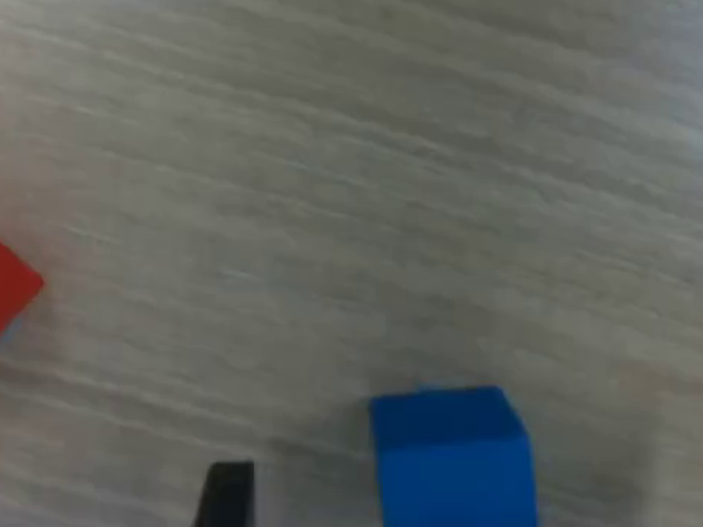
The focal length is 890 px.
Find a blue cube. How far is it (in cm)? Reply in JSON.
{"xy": [452, 446], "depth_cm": 14.8}
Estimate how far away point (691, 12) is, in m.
0.16
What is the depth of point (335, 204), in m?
0.17
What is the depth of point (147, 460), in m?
0.17
